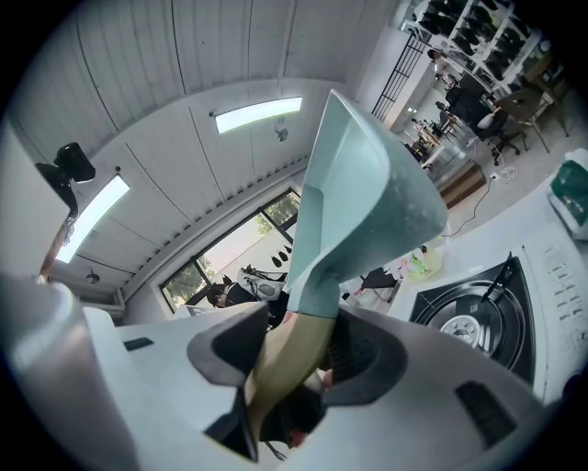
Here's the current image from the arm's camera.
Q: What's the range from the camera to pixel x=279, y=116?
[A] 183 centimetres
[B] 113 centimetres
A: [A]
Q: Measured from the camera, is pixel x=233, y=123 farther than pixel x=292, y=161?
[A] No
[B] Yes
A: [A]
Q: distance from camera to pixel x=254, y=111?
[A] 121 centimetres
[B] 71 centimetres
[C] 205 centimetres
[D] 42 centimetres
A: [A]
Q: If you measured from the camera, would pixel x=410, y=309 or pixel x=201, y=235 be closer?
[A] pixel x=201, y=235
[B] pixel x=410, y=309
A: [B]
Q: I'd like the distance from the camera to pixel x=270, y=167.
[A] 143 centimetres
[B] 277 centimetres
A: [B]
